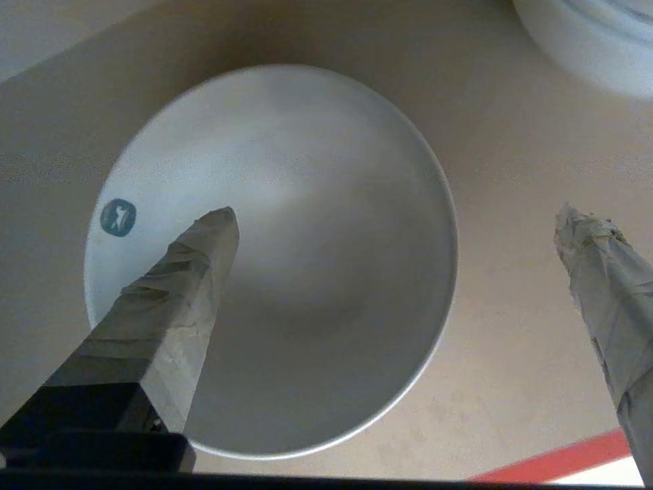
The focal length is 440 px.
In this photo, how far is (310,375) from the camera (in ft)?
0.496

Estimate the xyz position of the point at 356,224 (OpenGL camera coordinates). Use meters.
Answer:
(0.013, 0.008, -0.176)

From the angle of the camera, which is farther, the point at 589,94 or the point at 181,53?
the point at 181,53

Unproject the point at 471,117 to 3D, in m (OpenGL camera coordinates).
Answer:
(0.064, 0.056, -0.189)

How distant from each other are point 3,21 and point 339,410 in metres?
0.246

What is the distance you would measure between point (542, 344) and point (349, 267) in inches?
3.23

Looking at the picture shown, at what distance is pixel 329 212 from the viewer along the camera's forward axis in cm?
18.2

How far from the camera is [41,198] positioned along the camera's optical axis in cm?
24.3

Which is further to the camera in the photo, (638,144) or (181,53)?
(181,53)

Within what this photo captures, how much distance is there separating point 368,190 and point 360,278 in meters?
0.035

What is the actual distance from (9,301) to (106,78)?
12.6cm

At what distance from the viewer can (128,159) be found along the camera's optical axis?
0.160m

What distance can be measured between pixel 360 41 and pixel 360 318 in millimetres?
132

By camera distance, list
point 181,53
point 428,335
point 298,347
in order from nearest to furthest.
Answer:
1. point 428,335
2. point 298,347
3. point 181,53

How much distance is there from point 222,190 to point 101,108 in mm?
107

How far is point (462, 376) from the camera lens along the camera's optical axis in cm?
17.2

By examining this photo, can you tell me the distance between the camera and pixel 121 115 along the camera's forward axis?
236 millimetres

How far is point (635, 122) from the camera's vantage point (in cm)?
16.8

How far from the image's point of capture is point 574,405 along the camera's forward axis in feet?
0.519

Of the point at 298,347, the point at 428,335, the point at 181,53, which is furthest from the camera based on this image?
the point at 181,53

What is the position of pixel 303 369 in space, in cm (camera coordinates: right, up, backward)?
(-0.8, -4.3, -15.5)

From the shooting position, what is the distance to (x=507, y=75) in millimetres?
187

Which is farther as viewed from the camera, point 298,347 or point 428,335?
point 298,347
